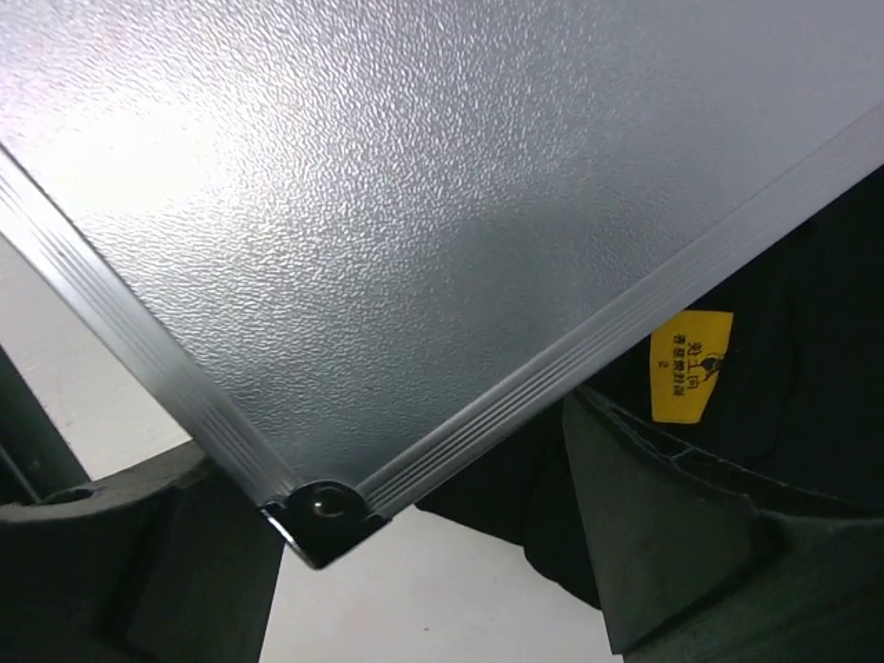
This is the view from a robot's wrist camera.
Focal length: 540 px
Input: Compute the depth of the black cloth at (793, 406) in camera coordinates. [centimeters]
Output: The camera is separated from the black cloth at (793, 406) by 22.9 centimeters.
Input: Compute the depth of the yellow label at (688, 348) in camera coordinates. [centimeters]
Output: The camera is separated from the yellow label at (688, 348) by 21.3 centimeters.
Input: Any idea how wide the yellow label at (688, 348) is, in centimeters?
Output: The true width of the yellow label at (688, 348) is 2.8 centimeters.
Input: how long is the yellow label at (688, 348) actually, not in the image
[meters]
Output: At its longest, the yellow label at (688, 348) measures roughly 0.045 meters.
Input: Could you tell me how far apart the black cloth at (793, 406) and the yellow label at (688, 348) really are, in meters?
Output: A straight line from the black cloth at (793, 406) to the yellow label at (688, 348) would be 0.061 meters long.
